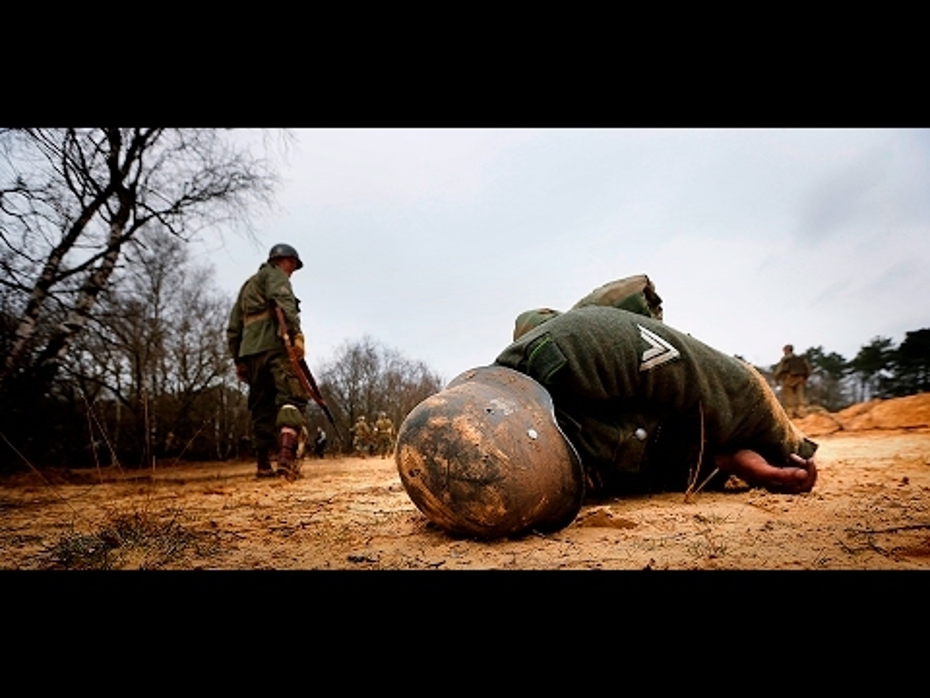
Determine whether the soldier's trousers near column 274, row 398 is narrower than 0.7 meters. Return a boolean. true
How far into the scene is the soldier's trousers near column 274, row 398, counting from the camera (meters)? 4.51 meters
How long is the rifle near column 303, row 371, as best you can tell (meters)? 1.12 meters
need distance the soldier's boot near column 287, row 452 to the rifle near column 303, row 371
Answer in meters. 0.60 meters
